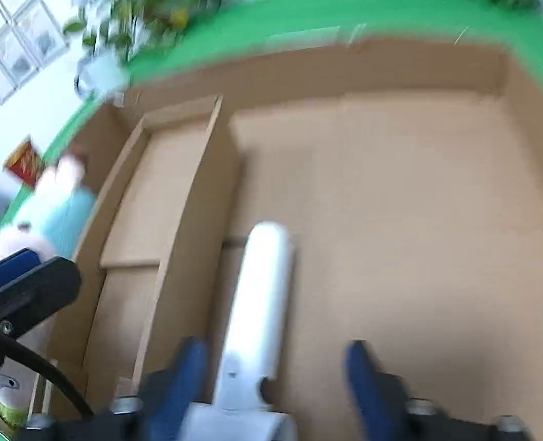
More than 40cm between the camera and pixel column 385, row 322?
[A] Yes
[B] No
B
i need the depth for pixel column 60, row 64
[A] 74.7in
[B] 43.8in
B
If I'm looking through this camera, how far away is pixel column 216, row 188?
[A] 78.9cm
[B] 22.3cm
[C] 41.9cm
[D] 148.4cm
B
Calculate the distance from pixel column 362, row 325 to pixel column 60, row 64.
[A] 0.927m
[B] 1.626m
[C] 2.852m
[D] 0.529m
B
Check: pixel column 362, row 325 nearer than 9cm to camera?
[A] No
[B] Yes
A
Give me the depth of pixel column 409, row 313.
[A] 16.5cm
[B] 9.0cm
A
